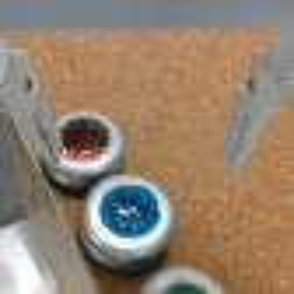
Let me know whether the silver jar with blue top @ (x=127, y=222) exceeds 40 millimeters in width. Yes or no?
Yes.
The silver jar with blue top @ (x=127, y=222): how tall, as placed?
43 millimeters.
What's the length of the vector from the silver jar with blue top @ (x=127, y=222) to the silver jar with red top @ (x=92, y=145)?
75 millimeters.
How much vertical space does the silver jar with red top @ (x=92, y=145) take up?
39 millimeters.
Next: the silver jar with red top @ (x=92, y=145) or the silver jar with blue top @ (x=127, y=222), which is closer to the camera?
The silver jar with blue top.
